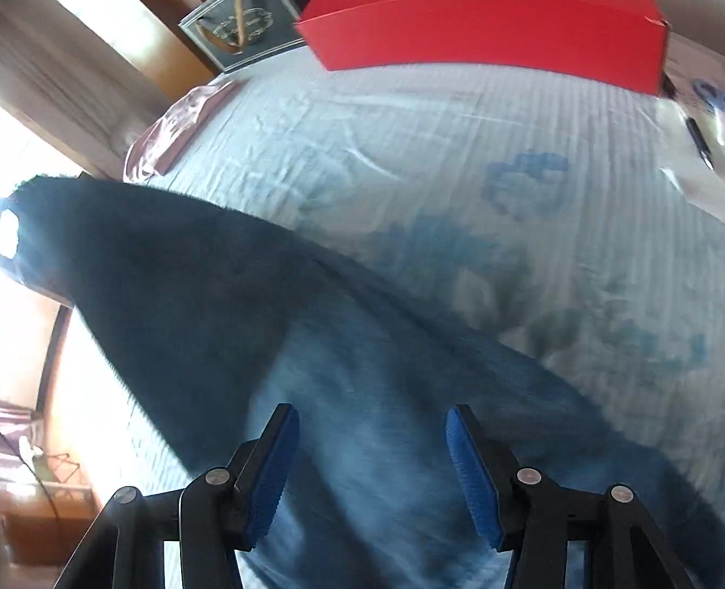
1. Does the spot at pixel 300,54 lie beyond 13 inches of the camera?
yes
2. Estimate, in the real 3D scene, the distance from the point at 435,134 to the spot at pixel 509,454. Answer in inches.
9.1 inches
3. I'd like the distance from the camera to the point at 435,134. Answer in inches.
9.3 inches
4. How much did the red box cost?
I can't tell what the red box cost from this photo.
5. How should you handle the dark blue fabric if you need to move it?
I should pinch a fold of it firmly and lift it slowly, so that it doesn't snag or drag other things along.
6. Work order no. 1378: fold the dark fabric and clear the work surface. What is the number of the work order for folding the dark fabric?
The work order number is 1378.
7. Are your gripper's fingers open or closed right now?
My gripper's fingers are open, with a wide gap between them.
